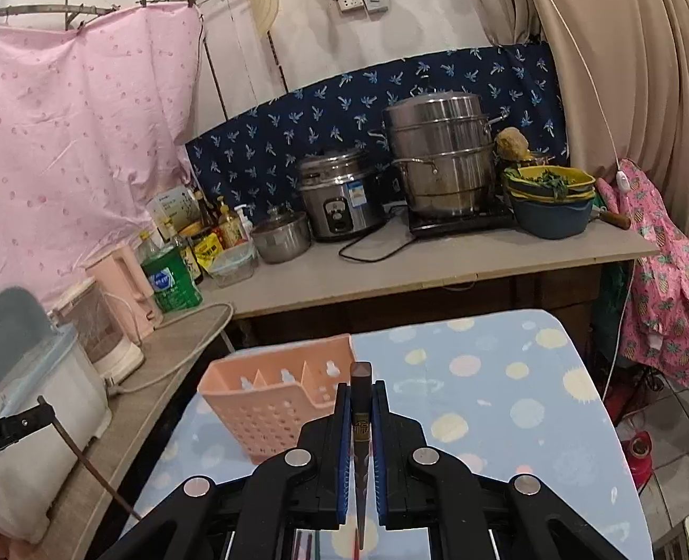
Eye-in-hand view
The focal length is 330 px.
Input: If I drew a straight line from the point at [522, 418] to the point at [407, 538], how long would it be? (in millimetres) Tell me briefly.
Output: Roughly 201 millimetres.
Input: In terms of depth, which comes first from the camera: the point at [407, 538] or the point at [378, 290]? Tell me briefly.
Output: Looks like the point at [407, 538].
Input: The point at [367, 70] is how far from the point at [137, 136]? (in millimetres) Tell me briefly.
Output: About 829 millimetres, straight-line.
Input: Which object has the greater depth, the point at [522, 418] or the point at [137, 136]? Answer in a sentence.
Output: The point at [137, 136] is farther.
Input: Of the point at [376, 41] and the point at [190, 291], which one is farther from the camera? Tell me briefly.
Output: Farther: the point at [376, 41]
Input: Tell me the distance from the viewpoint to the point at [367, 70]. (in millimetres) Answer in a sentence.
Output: It's roughly 956 millimetres from the lens.
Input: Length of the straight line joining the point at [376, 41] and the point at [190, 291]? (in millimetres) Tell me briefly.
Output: Close to 1090 millimetres.
